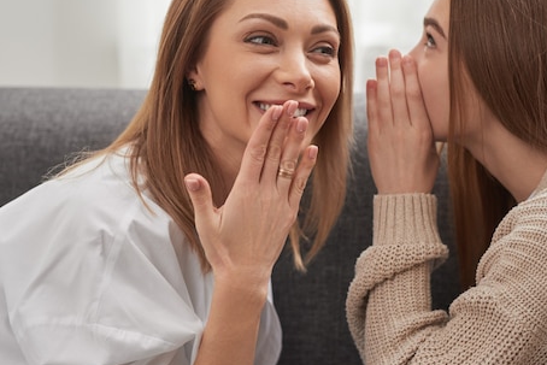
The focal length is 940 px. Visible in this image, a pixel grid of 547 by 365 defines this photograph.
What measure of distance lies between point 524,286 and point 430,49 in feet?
1.43

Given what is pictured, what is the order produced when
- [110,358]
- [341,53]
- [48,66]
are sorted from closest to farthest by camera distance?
[110,358], [341,53], [48,66]

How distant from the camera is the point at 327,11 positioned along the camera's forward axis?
56.4 inches

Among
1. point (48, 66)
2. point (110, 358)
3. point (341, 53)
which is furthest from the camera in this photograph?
point (48, 66)

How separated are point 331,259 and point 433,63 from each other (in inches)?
16.6

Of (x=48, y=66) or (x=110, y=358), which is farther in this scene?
(x=48, y=66)

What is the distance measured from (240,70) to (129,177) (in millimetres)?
222

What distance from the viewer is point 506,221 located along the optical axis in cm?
137

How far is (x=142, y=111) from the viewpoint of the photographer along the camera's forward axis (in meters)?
1.48

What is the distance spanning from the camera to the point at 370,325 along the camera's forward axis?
1.39 meters

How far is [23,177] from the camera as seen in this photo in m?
1.70

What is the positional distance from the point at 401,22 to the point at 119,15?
68 centimetres

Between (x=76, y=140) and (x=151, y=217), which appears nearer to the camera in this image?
(x=151, y=217)

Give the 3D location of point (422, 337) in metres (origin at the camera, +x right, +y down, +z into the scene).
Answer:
(0.21, 0.22, 1.33)

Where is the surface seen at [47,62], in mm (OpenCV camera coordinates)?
(-556, -297, 2347)

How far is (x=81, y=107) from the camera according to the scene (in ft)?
5.81

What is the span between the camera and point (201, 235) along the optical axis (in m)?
1.22

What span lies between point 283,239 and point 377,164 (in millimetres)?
328

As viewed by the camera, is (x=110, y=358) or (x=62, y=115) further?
(x=62, y=115)

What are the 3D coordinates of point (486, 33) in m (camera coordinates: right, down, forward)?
(0.32, -0.22, 1.39)

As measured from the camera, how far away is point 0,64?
2326 mm

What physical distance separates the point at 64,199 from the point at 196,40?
0.30 m

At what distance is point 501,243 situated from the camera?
1318 millimetres
